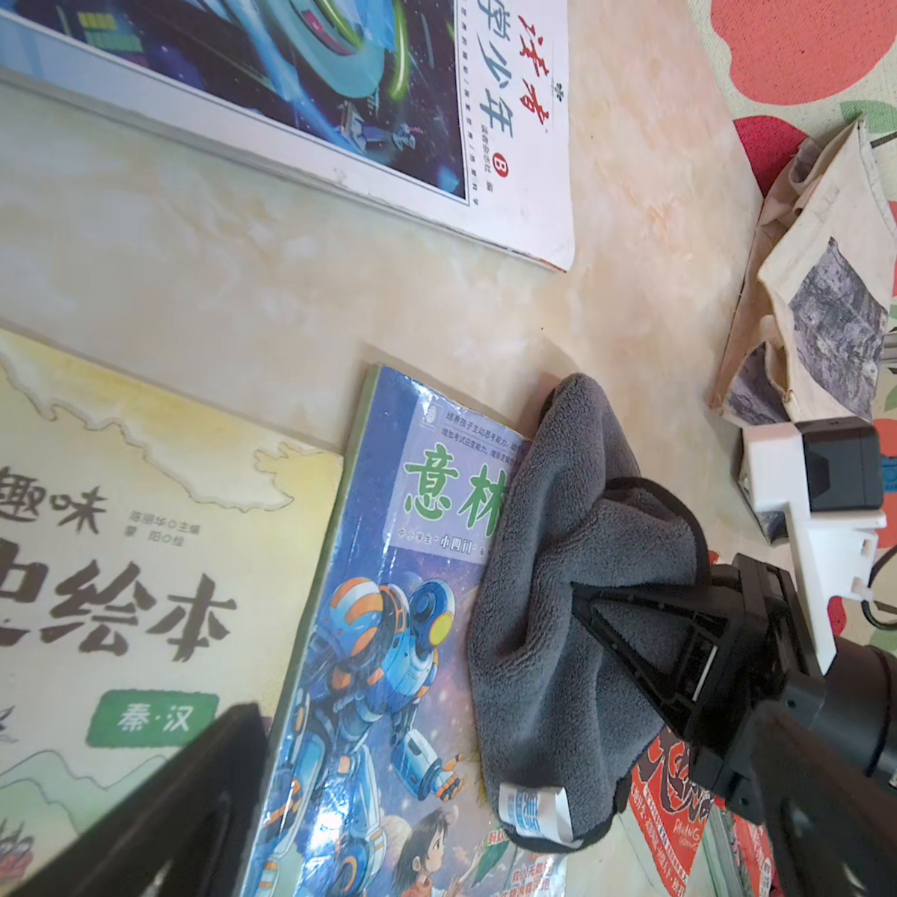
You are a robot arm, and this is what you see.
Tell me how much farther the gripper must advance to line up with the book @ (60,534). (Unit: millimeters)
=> 46 millimeters
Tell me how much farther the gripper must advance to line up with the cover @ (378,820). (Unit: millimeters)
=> 54 millimeters
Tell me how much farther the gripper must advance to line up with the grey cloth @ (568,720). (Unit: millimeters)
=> 91 millimeters
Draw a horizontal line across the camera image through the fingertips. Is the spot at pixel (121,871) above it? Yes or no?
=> no
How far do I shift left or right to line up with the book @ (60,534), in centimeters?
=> left: 11.8 centimeters
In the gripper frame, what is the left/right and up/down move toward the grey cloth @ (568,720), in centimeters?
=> right: 2.9 centimeters and down: 12.8 centimeters
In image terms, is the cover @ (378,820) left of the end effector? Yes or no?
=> yes
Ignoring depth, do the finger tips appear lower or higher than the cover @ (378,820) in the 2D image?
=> higher
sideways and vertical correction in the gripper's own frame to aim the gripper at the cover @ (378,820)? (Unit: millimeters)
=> left: 52 millimeters and down: 133 millimeters
